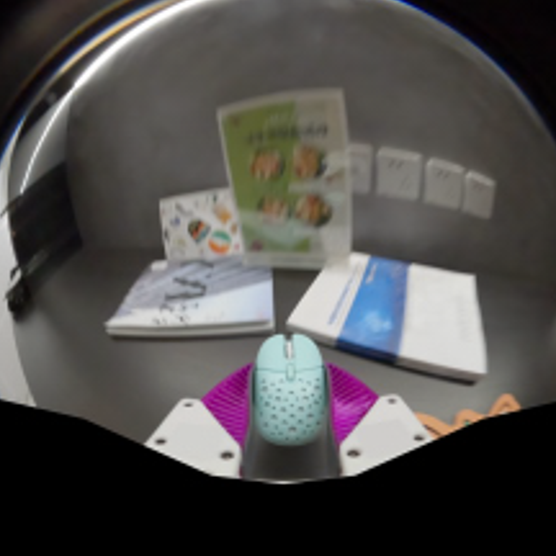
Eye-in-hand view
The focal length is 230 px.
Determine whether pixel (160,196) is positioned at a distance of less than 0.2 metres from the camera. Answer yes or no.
No.
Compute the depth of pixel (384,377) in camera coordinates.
Around 0.231 metres.
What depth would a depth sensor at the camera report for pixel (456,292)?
Around 0.298 metres.
